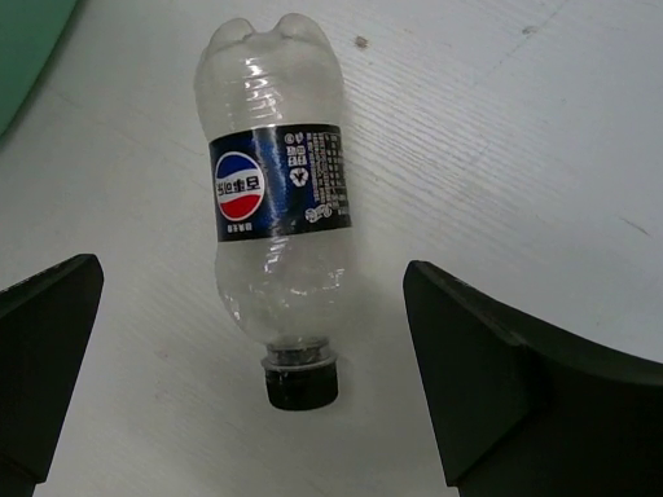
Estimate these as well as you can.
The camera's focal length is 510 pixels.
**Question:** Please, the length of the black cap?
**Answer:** Judging from the image, the black cap is about 2.9 cm long.

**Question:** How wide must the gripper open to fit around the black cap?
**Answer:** The true width of the black cap is 1.6 cm.

